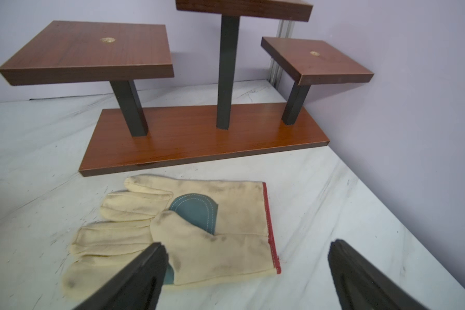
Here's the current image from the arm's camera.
Measure the sideways offset of the work glove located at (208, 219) from the jaws. Answer in a sentence.

Measured sideways from the fingers, the position of the work glove is 5.5 cm to the left.

If the end effector travels 8 cm straight along where it's pointed, does it stop short of the work glove? True or false?

true

